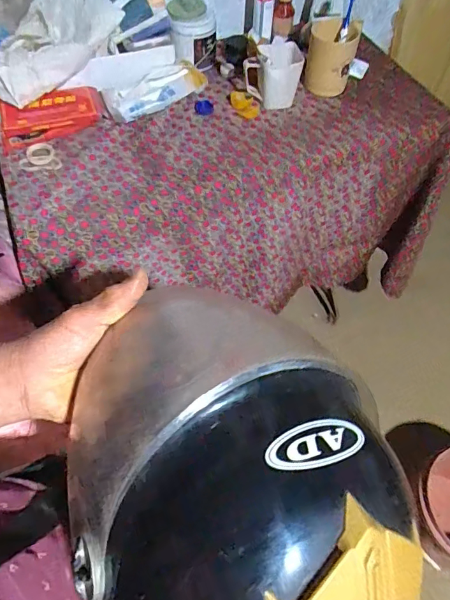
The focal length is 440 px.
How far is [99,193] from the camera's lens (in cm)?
70.1

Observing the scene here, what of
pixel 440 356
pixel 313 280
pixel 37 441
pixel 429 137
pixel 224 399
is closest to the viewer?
pixel 224 399

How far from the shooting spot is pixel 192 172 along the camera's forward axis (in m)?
0.722

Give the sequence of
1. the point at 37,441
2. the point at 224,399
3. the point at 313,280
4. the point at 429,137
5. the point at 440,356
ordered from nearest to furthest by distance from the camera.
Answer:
the point at 224,399, the point at 37,441, the point at 429,137, the point at 313,280, the point at 440,356

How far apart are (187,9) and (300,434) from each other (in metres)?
0.866

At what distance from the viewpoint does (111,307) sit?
13.75 inches

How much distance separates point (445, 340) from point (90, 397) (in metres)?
1.518

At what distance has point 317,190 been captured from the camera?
32.25 inches

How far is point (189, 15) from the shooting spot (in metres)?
0.827

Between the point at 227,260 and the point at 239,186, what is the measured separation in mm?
196

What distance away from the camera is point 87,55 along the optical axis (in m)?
0.774

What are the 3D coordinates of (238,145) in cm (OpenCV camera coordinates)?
(2.4, -26.9, 76.8)

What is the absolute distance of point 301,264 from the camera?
40.07 inches

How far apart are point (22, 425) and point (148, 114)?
563 mm

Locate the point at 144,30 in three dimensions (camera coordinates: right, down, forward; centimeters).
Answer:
(-14.8, -49.6, 81.0)

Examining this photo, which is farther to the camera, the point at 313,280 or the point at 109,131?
the point at 313,280

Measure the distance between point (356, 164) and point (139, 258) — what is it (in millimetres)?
429

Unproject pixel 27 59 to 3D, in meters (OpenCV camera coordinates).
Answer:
(-0.333, -0.406, 0.744)

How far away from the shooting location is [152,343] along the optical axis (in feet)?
1.200

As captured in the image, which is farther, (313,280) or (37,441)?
(313,280)

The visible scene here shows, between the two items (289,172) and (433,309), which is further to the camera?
(433,309)

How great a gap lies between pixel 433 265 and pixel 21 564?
1.658 m

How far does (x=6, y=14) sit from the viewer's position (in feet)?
2.622
